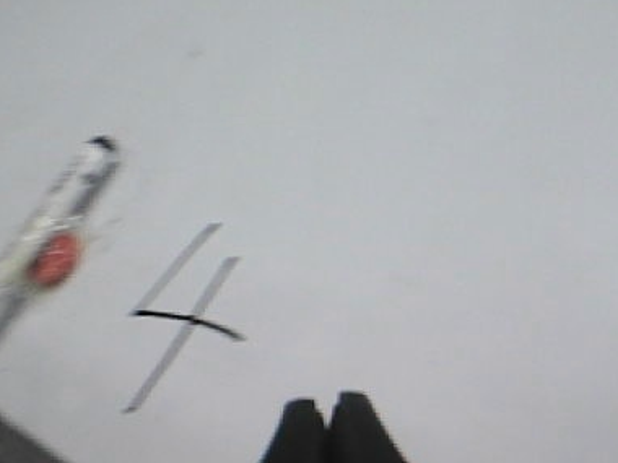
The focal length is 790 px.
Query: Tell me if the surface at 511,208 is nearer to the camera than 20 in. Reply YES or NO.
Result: YES
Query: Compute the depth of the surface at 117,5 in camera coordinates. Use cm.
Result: Approximately 52.7 cm.
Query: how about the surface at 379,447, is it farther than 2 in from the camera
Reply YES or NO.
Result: YES
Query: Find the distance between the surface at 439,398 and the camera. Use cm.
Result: Maybe 30.0 cm.
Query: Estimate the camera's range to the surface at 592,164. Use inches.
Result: 12.3 in.
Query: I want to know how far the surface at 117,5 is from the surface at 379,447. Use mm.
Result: Looks like 485 mm.
